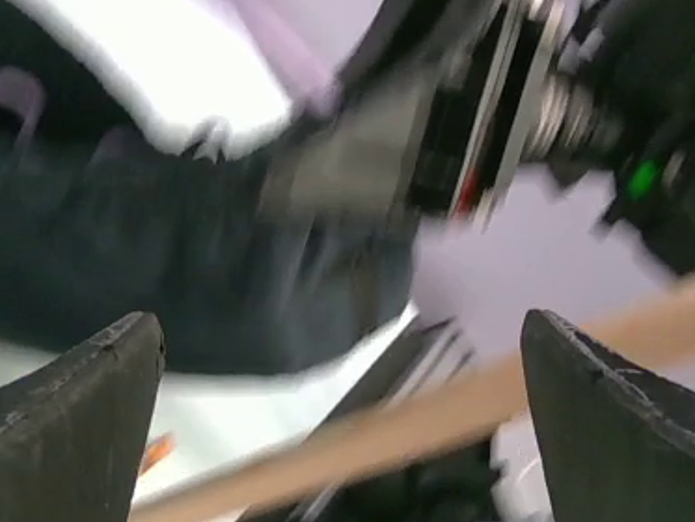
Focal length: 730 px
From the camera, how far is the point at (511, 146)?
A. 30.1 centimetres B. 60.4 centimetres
A
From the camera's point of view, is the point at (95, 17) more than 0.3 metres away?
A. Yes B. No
A
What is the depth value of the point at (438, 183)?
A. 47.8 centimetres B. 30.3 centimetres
B
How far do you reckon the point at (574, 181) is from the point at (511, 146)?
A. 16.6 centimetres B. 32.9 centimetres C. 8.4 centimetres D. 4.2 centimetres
C
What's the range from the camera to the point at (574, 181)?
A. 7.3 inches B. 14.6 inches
B
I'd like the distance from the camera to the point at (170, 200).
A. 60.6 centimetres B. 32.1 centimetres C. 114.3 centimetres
B
